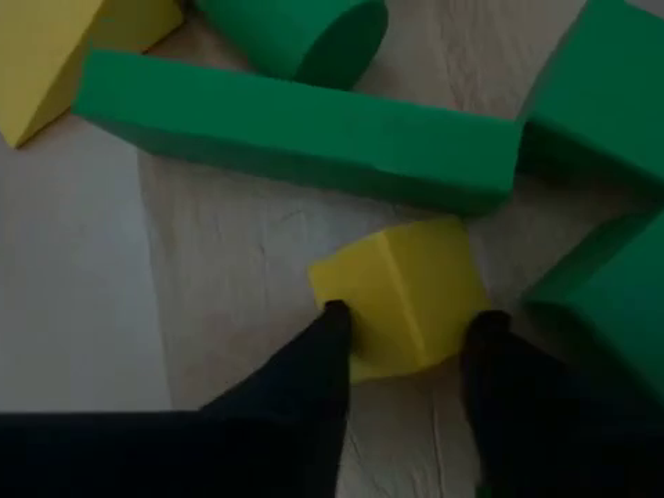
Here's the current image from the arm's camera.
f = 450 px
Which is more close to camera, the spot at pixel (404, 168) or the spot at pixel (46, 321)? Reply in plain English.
That would be the spot at pixel (404, 168).
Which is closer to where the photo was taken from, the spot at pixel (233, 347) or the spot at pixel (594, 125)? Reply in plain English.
The spot at pixel (594, 125) is nearer.
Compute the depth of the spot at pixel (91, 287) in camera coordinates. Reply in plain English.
About 122 mm from the camera.
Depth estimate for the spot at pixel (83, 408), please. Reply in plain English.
That's 120 mm.
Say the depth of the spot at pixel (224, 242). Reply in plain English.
Approximately 118 mm.
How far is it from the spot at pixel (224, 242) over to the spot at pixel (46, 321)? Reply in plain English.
Approximately 52 mm.
